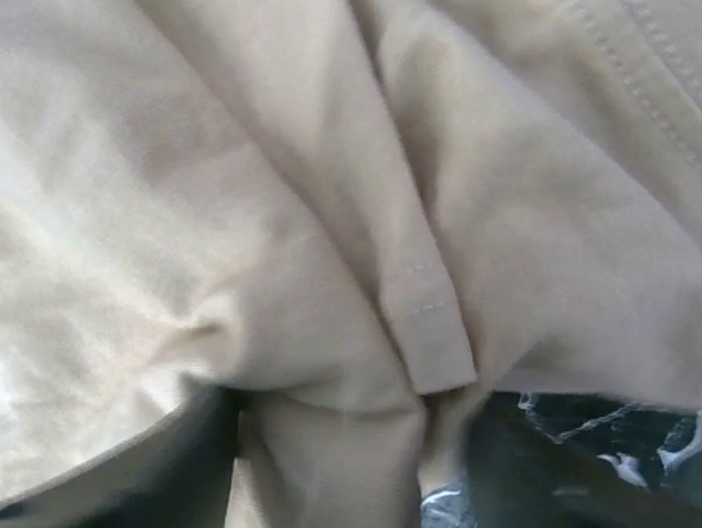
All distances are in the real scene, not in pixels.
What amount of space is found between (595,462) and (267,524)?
2.78 inches

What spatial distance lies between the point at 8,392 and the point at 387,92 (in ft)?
0.38

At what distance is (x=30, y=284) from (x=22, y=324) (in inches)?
0.40

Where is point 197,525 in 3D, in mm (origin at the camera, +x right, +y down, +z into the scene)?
(-27, 46, 107)

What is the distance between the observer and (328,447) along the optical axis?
12.0cm

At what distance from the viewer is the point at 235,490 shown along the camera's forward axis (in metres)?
0.14

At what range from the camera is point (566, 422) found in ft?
0.46

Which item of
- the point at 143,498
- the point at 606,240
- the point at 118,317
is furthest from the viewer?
the point at 118,317

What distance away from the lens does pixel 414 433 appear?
0.12m

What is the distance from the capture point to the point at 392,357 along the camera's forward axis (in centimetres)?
11.6

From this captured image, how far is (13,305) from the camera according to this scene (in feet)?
0.48

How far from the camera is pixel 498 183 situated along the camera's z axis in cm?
11.1

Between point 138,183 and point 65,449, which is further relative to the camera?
point 65,449

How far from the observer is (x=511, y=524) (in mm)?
100

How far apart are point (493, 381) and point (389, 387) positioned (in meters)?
0.02

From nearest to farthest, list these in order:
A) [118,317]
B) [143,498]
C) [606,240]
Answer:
[143,498] → [606,240] → [118,317]

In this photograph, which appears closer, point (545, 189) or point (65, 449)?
point (545, 189)

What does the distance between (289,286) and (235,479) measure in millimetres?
50

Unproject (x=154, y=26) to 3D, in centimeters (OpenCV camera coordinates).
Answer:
(-3.8, -4.6, 12.4)

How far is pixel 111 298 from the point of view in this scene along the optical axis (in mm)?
135

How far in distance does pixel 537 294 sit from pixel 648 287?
19mm

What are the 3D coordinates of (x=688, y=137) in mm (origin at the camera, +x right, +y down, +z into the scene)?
(58, -22, 107)
